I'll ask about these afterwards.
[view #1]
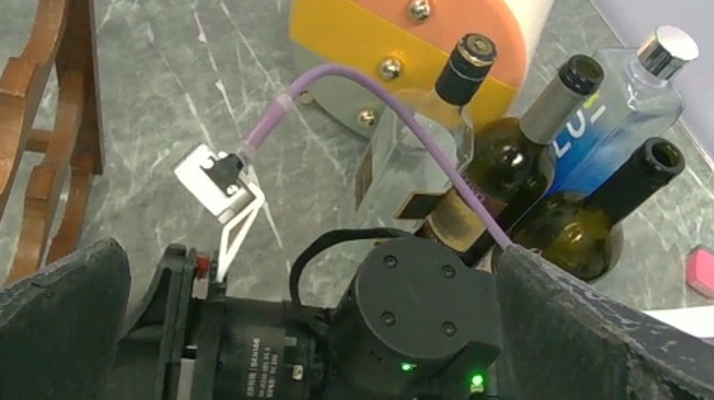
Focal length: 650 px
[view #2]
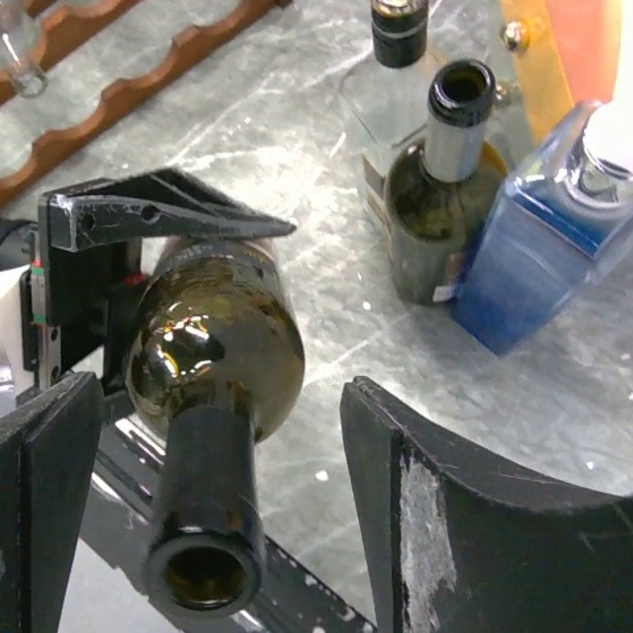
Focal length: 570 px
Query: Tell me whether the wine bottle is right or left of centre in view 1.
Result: right
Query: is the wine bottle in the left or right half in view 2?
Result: right
